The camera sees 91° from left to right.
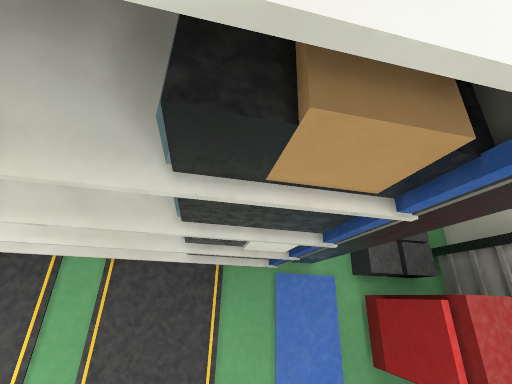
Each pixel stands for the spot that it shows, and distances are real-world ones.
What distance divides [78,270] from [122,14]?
180.9 cm

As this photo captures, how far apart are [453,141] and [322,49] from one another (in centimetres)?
32.2

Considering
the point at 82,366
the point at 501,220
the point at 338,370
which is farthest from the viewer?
the point at 501,220

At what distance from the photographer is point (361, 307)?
2262 mm

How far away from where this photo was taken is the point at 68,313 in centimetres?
178.9

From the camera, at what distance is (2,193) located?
3.328ft

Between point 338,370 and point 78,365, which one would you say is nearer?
point 78,365

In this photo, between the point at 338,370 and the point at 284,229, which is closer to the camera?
the point at 284,229

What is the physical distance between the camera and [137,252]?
1966 mm

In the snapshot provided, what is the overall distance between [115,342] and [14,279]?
83.4cm

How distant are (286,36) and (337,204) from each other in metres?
0.571

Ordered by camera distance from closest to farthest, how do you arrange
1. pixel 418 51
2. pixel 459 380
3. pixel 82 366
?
1. pixel 418 51
2. pixel 459 380
3. pixel 82 366

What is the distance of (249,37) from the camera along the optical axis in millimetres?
539

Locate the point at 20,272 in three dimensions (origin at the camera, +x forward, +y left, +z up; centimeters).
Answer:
(180.1, 166.8, -57.0)

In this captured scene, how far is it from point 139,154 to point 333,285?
2.079m

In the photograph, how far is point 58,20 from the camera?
776 mm

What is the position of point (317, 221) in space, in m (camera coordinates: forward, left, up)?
(1.065, -0.258, -0.124)

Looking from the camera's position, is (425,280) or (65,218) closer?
(65,218)

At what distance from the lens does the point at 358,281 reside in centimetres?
234.6

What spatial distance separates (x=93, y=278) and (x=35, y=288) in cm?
35.5

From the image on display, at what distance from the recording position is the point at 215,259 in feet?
6.804

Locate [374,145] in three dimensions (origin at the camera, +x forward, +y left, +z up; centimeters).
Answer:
(53.4, -24.9, 9.8)

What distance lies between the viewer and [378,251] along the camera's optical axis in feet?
7.187
